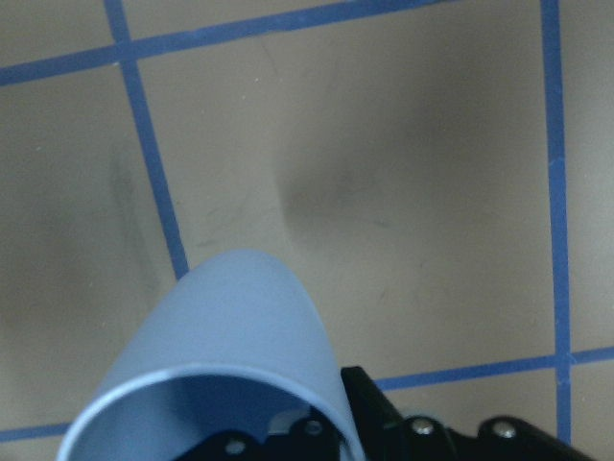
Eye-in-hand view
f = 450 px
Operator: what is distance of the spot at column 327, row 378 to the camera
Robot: 13.1 centimetres
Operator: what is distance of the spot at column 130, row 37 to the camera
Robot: 24.7 centimetres
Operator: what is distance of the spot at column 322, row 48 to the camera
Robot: 24.7 centimetres
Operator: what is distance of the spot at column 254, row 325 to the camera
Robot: 13.8 centimetres
